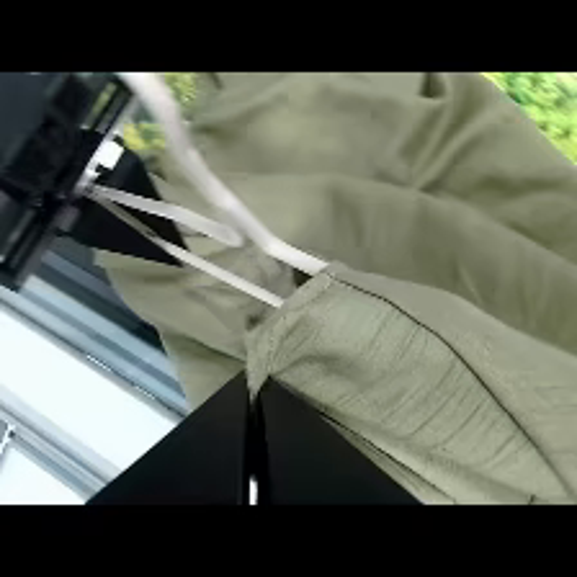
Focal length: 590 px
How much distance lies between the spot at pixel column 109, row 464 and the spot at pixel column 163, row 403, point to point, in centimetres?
8.0 centimetres
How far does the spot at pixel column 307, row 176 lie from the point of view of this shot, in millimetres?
435 millimetres
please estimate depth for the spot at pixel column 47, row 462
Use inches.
21.4 inches
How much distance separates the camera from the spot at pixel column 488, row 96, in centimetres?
39.6 centimetres
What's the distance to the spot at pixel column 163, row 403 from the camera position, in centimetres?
50.3 centimetres
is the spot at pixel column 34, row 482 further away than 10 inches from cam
yes
